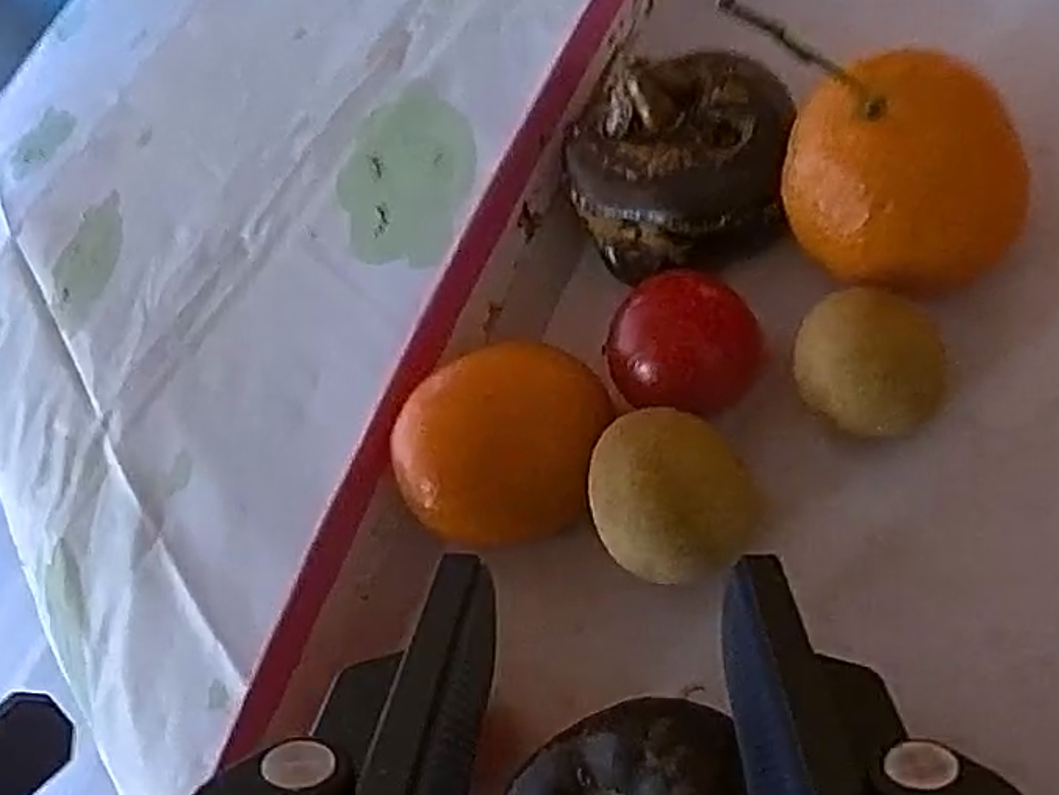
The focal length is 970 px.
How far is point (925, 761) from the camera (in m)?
0.08
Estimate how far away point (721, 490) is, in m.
0.14
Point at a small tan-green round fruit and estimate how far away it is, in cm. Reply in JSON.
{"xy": [674, 501], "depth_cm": 14.2}
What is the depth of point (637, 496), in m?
0.14
